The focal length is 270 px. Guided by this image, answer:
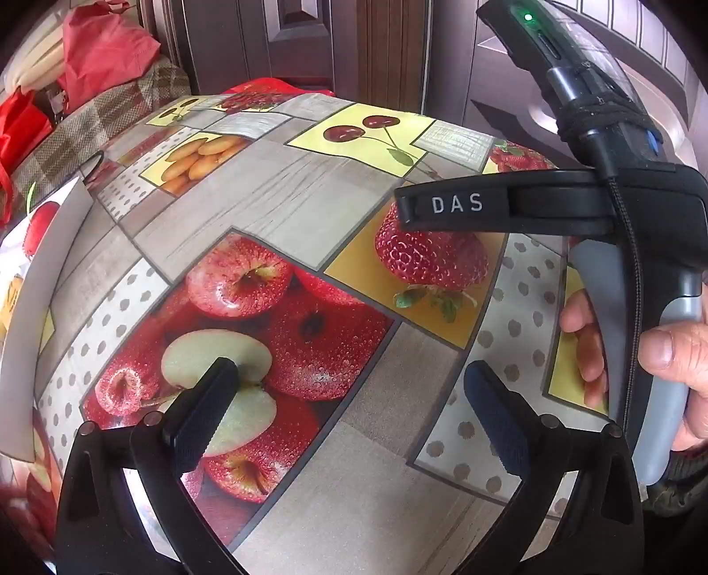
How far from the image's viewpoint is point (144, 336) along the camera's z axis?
0.119 m

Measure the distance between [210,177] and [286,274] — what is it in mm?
143

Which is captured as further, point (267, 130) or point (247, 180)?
point (267, 130)

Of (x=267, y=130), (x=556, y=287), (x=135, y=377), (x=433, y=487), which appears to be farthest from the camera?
(x=267, y=130)

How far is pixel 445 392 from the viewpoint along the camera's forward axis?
0.342ft

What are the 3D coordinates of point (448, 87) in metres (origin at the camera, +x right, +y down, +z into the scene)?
(0.183, -0.380, 0.379)

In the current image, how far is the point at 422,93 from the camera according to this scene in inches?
12.87

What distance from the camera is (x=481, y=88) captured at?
1.135 ft

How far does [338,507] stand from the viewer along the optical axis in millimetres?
79

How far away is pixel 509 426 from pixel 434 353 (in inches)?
2.04

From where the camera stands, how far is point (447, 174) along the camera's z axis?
0.625 feet

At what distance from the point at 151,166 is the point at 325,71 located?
1.607 ft

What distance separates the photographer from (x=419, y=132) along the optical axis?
0.744ft

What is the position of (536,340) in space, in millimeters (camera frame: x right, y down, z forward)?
(94, 25, 112)

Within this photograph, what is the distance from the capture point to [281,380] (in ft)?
0.356

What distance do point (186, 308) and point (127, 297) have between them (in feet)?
0.193

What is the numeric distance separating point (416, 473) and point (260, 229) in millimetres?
157

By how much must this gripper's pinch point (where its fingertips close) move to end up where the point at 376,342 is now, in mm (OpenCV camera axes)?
(12, -12, -12)

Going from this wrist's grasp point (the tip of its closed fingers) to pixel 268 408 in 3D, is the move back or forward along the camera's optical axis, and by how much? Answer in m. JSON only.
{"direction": "back", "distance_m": 0.029}

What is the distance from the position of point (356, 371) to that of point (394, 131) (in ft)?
0.735

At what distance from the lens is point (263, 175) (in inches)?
7.72

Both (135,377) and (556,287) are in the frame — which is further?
(556,287)

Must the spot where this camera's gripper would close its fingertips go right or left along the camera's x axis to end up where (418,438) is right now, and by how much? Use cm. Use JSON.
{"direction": "right", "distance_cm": 2.8}

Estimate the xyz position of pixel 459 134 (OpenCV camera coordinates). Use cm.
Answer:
(11.2, -15.9, 22.9)

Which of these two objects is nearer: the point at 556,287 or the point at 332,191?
the point at 556,287

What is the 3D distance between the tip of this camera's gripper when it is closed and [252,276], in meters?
0.068

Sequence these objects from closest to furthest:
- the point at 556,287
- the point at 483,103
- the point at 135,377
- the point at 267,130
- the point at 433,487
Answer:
1. the point at 433,487
2. the point at 135,377
3. the point at 556,287
4. the point at 267,130
5. the point at 483,103
